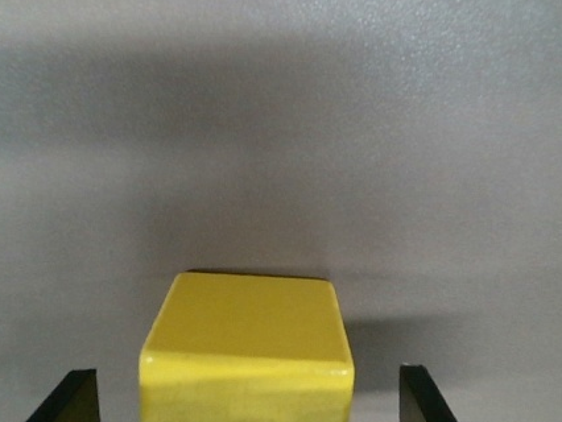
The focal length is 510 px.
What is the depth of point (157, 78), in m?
0.146
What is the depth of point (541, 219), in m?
0.157
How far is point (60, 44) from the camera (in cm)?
14.4
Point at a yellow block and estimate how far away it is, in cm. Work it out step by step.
Pixel: (246, 363)
Endpoints: (140, 389), (351, 389)
Apparent size = 351 − 140 = 211 px
Real size ≈ 4.8 cm
Distance = focal length × real size ÷ apparent size = 510 × 4.8 ÷ 211 = 11.6 cm
